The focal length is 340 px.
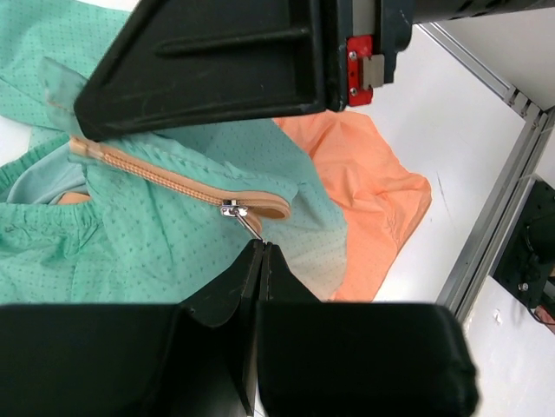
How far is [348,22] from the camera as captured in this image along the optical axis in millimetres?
94

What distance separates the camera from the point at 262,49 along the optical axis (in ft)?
0.350

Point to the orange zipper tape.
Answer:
(147, 174)

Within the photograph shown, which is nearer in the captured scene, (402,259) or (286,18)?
(286,18)

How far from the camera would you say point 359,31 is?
95 millimetres

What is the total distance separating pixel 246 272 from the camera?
0.105 meters

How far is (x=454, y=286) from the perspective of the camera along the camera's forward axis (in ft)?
1.478

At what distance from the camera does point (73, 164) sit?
33.1 cm

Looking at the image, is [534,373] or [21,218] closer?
[21,218]

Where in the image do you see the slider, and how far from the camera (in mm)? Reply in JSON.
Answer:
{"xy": [231, 207], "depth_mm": 152}

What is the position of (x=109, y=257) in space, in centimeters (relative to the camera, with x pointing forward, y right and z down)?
(30.3, -15.0, 4.1)

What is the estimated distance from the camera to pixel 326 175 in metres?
0.403

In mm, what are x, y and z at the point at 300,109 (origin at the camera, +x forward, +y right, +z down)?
(113, 8, -34)

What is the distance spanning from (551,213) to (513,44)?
0.966 ft

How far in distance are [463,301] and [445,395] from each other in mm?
487

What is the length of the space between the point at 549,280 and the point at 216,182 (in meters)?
0.542

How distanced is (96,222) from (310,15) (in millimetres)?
276

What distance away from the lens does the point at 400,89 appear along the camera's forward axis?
51.6 centimetres
